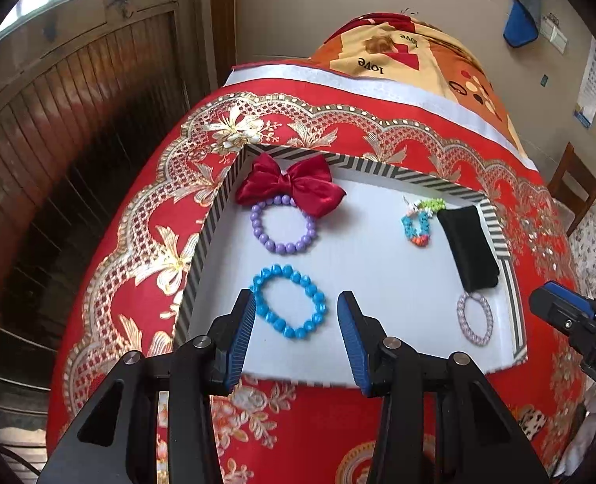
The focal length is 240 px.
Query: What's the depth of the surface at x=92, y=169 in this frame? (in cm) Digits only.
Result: 27.6
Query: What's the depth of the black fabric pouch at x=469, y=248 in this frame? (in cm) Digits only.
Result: 21.4
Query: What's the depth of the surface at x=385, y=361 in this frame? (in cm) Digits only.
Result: 7.2
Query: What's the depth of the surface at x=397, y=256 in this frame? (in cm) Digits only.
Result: 23.2
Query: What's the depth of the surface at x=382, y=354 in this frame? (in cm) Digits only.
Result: 7.4
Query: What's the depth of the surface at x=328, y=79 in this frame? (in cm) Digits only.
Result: 33.8
